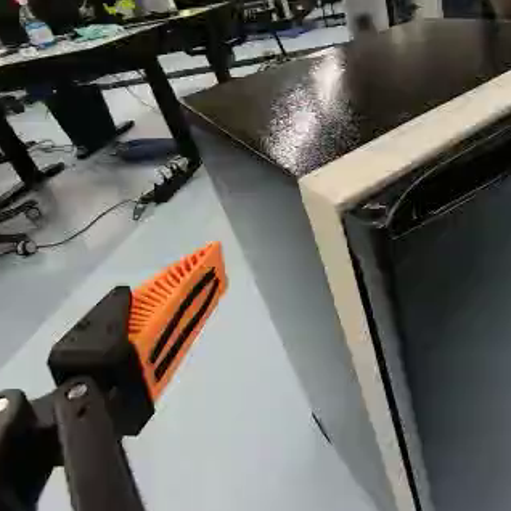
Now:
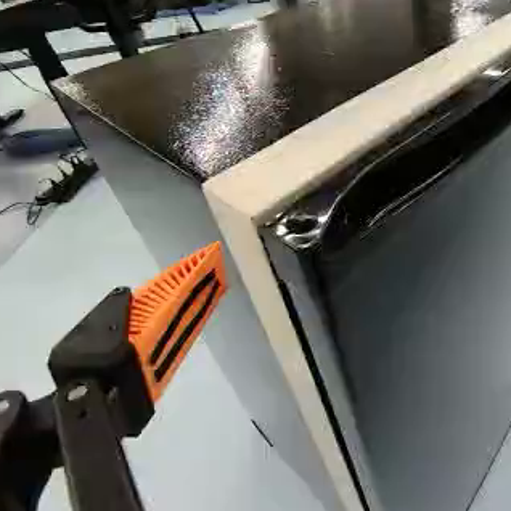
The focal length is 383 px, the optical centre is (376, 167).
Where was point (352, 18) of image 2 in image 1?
[422, 45]
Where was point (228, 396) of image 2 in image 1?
[292, 389]
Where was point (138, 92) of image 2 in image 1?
[246, 108]
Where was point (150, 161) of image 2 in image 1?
[255, 163]
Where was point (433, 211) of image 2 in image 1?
[483, 213]
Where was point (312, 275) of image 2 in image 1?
[380, 251]
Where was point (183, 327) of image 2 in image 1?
on the gripper
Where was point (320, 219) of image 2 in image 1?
[389, 208]
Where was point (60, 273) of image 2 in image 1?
[155, 264]
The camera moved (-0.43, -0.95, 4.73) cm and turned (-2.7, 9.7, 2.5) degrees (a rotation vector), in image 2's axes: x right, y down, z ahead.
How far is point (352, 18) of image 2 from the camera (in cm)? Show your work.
Same point in image 1: (422, 45)
Lens distortion: small
Corrected for the turn = (422, 45) rotated by (2.7, -9.7, -2.5) degrees = (351, 25)
Parallax in y = 25 - 18 = 7 px, too small to triangulate
Depth by eye ≈ 45.7 cm
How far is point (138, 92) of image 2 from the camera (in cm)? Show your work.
Same point in image 1: (246, 108)
Lens distortion: small
Corrected for the turn = (246, 108) rotated by (2.7, -9.7, -2.5) degrees = (164, 92)
Parallax in x = 164 - 138 = 26 px
Pixels from centre = 164 - 376 = -212 px
Depth = (focal length * move right - pixels from centre * move ahead) / parallax = (383 * (-0.43) - (-212) * 4.73) / 26 = (-164.69 - (-1002.76)) / 26 = 838.07 / 26 = 32.2 cm
